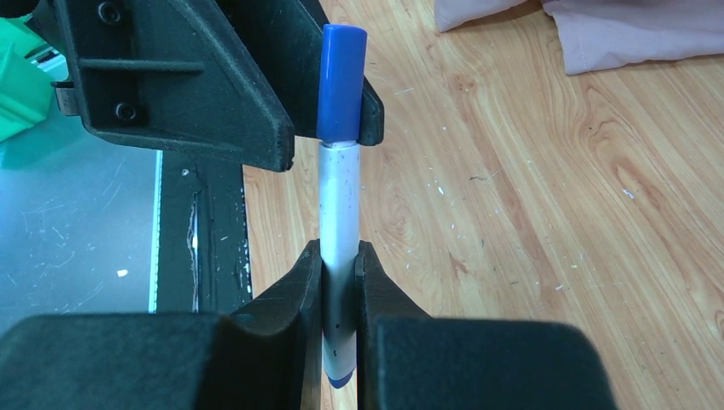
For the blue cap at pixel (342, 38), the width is 1.1 centimetres.
